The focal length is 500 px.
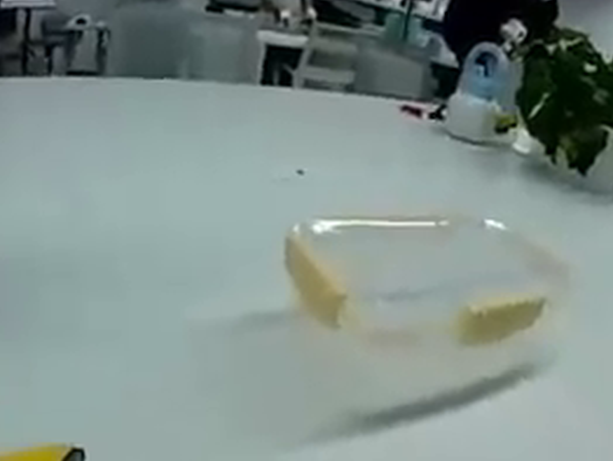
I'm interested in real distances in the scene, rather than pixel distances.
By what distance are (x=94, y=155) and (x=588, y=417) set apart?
565 mm

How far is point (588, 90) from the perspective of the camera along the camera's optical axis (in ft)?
2.370

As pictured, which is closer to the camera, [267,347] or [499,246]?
[267,347]

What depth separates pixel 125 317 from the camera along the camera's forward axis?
0.304 m

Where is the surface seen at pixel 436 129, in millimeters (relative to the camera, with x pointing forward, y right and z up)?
(1036, 279, 219)

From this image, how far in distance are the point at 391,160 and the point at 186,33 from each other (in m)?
1.883

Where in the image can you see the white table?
[108,218]

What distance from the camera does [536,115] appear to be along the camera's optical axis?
0.830m

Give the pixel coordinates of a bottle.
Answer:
(478, 87)

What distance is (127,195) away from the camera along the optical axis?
0.470 metres

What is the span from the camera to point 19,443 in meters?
0.195

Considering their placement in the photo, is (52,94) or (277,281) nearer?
(277,281)

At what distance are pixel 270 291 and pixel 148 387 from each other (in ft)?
0.427

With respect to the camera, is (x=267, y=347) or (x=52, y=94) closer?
(x=267, y=347)

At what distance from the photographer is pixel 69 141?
1.937 ft

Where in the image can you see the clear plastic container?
(424, 284)

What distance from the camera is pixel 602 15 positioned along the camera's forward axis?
4.908 metres

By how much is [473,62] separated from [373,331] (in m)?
0.906

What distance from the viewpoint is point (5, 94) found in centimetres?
76.9

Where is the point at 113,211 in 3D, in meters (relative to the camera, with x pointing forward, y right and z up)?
(0.435, -0.179, 0.016)

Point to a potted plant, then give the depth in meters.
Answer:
(611, 101), 0.713 meters
